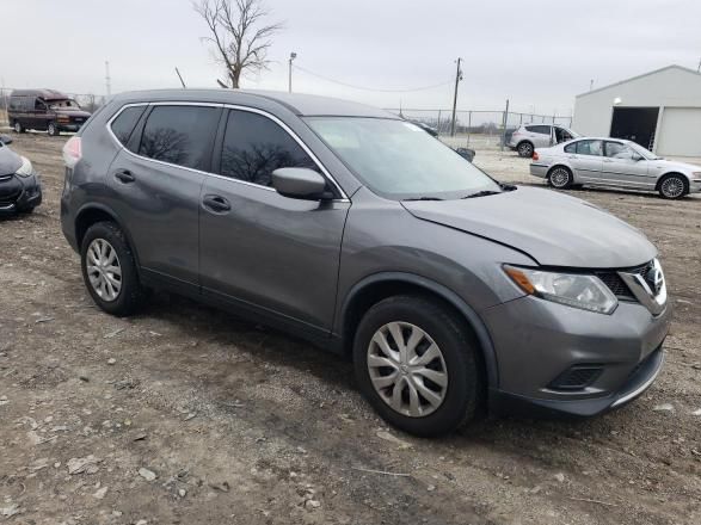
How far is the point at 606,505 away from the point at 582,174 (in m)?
13.4

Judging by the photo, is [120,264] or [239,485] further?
[120,264]

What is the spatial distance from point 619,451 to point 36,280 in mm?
5222

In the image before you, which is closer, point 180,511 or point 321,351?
point 180,511

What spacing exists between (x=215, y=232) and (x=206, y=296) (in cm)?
51

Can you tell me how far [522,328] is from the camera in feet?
8.65

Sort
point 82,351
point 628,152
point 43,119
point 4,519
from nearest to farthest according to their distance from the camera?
point 4,519 < point 82,351 < point 628,152 < point 43,119

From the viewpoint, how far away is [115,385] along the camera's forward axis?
142 inches

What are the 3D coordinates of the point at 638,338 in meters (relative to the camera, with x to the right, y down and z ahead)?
(1.34, 0.35, 2.71)

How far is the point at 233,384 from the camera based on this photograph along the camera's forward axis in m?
3.67

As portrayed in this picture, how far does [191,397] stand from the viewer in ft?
11.5

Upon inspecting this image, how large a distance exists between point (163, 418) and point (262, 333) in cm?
133

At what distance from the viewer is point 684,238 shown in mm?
8728

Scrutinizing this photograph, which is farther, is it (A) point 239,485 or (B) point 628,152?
(B) point 628,152

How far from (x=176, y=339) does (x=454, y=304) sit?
7.96ft

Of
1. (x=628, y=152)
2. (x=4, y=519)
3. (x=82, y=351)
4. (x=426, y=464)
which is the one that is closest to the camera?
(x=4, y=519)

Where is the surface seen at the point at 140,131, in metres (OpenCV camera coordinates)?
(-1.59, -0.99, 4.48)

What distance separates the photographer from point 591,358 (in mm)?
2606

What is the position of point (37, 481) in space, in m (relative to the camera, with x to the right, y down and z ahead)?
(-1.43, 1.00, 2.69)

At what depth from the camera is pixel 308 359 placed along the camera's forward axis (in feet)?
13.4

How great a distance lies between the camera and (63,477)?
8.91ft

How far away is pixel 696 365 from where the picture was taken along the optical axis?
4.08 meters

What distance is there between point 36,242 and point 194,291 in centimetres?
418
